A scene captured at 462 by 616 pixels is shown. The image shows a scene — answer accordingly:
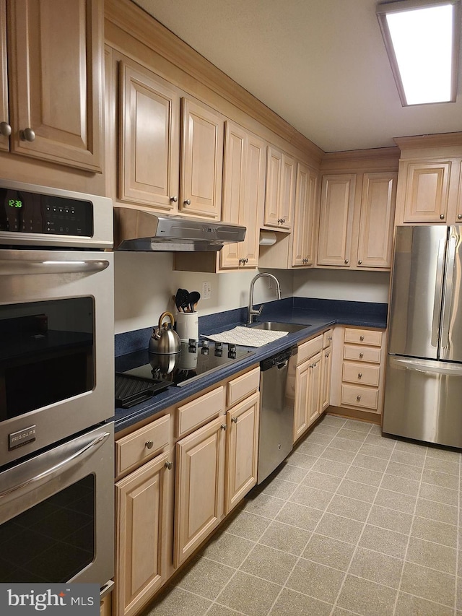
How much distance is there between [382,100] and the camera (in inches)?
109

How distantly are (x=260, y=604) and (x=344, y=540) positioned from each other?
2.19 feet

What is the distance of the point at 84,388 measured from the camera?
4.27 feet

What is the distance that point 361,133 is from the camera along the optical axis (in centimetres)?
354

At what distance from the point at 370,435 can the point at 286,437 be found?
1.12 m

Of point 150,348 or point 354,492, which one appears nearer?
point 150,348

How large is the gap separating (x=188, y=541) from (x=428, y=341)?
7.96 ft

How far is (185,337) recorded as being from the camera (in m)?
2.68

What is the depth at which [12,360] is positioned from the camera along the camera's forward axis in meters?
1.08

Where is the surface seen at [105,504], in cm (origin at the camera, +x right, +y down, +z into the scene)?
(-40, 62, 144)

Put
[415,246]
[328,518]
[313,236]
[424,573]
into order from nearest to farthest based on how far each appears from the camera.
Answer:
[424,573]
[328,518]
[415,246]
[313,236]

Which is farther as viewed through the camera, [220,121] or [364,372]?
[364,372]

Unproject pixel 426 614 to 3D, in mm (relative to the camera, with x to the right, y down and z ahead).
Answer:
(829, 1298, 1916)

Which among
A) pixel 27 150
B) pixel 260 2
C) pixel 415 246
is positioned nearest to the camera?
pixel 27 150

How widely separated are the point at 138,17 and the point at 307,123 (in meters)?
1.76

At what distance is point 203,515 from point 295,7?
2.22 metres

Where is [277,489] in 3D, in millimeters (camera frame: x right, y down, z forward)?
(297, 1155, 2889)

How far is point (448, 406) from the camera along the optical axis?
11.6ft

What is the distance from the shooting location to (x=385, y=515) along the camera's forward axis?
2645mm

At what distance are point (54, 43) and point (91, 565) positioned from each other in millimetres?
1481

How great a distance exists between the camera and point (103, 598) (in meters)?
1.52

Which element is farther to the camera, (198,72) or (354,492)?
(354,492)

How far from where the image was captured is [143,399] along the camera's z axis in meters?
1.71
